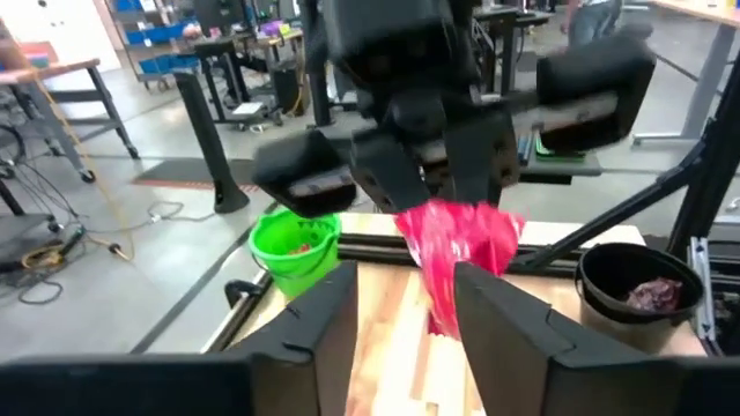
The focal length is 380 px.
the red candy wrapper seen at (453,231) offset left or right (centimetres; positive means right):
2.2
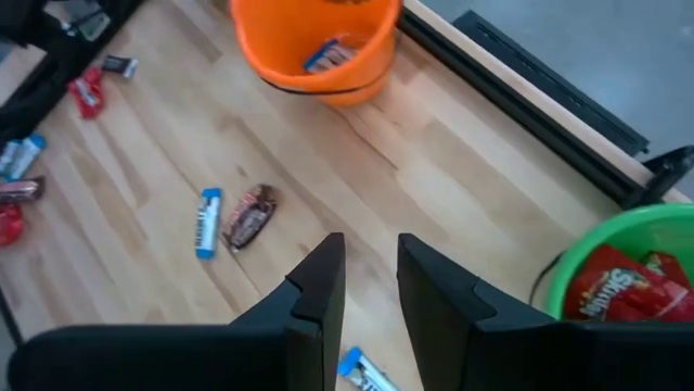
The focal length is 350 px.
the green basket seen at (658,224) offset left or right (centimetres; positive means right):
21.0
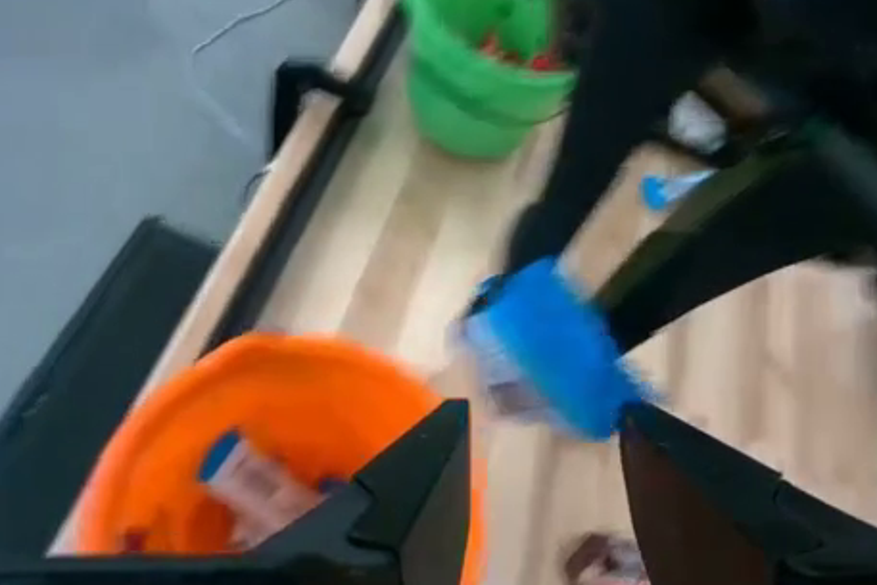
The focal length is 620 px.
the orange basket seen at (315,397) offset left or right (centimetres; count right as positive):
-10.6
